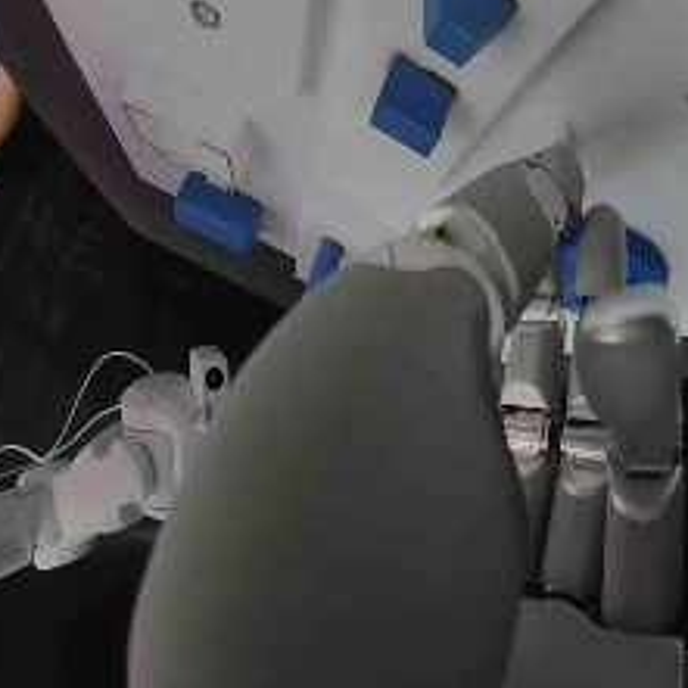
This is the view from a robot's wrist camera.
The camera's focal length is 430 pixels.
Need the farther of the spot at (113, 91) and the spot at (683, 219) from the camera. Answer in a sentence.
Between the spot at (683, 219) and the spot at (113, 91), the one that lies farther from the camera is the spot at (113, 91).

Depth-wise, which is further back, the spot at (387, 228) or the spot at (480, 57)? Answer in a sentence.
Given the spot at (387, 228) and the spot at (480, 57), the farther one from the lens is the spot at (387, 228).

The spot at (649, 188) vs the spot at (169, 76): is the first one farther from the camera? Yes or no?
No.

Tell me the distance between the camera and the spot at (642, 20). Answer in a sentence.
The distance between the lens and the spot at (642, 20) is 73 millimeters.

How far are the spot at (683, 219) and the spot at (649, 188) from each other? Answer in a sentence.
The vector from the spot at (683, 219) to the spot at (649, 188) has a length of 19 millimeters.

